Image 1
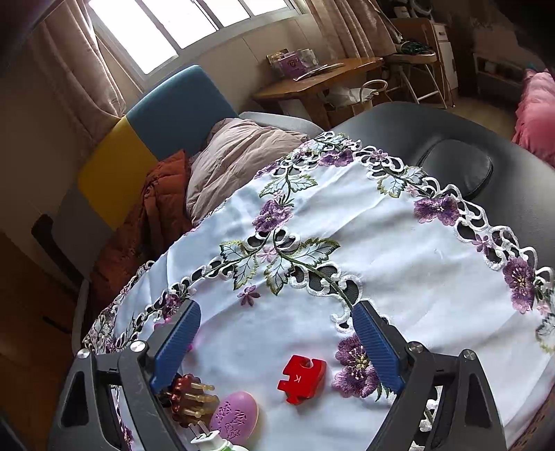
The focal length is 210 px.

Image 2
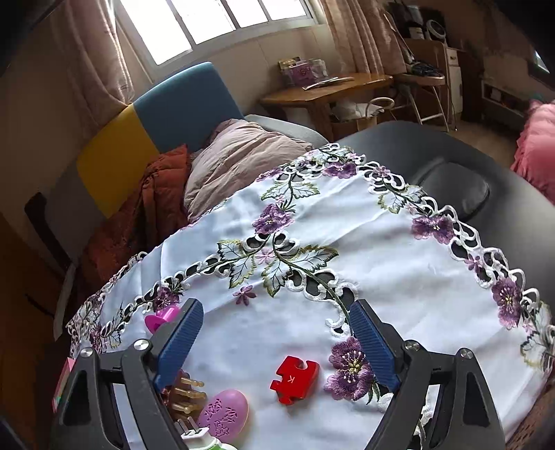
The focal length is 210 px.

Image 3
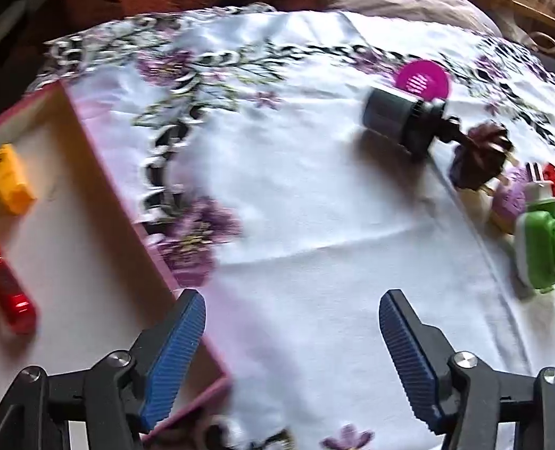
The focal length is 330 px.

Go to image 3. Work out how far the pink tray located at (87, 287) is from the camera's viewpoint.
17.2 centimeters
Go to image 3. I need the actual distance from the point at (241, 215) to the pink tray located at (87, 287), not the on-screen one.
10.8 centimeters
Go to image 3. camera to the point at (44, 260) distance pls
17.8 centimeters
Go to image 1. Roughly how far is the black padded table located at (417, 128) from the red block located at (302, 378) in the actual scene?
42.1 centimeters
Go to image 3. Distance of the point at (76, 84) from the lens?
27.6 centimeters
